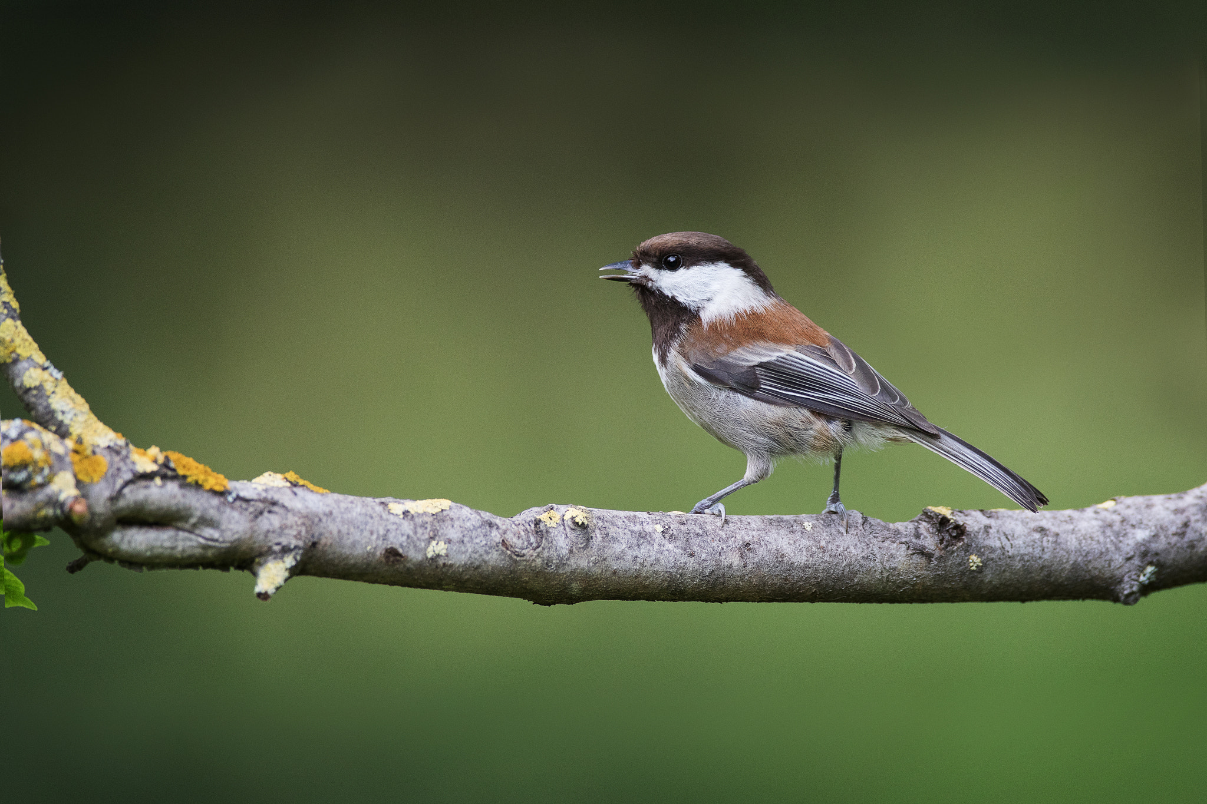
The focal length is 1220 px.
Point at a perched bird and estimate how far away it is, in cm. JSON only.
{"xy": [774, 369], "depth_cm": 27.6}
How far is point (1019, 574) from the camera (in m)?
0.25
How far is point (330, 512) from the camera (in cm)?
19.2
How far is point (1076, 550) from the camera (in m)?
0.25
